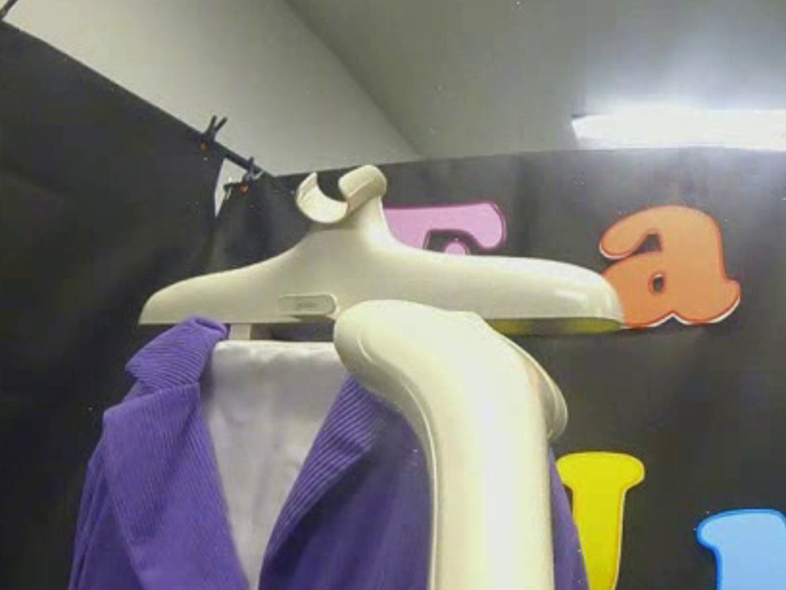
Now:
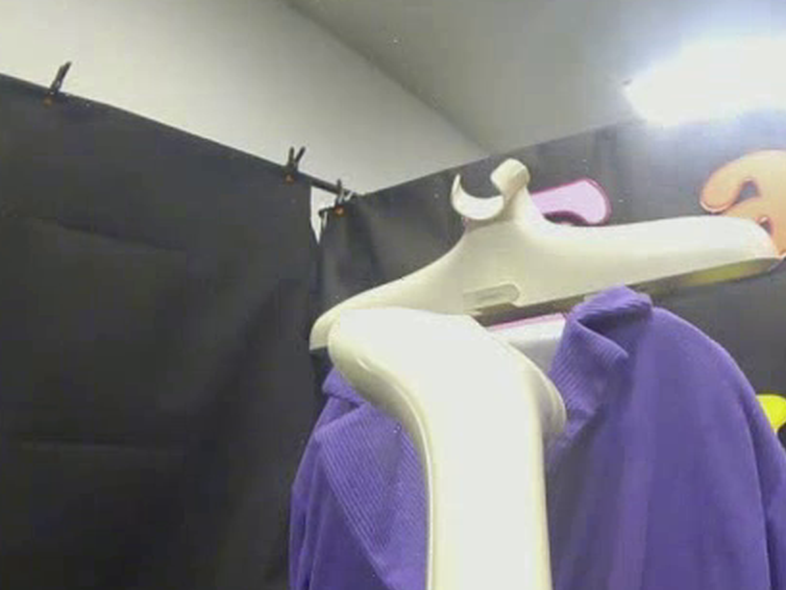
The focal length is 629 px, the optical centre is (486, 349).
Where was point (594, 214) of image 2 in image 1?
[488, 238]
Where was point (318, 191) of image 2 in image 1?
[229, 164]
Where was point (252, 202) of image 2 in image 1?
[161, 164]
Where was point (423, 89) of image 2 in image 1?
[372, 83]
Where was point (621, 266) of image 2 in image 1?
[452, 295]
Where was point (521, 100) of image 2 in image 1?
[461, 112]
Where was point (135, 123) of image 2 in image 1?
[67, 65]
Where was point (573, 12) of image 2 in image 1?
[542, 35]
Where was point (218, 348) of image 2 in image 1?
[83, 308]
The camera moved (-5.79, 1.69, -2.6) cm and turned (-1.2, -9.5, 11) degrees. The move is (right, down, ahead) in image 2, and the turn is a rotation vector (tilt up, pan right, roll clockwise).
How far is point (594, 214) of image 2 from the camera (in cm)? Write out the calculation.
Match in image 1: (488, 238)
Lens distortion: too large to triangulate
Depth ≈ 107.9 cm
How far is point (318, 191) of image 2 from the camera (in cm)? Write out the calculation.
Match in image 1: (229, 164)
Lens distortion: too large to triangulate
Depth ≈ 145.6 cm
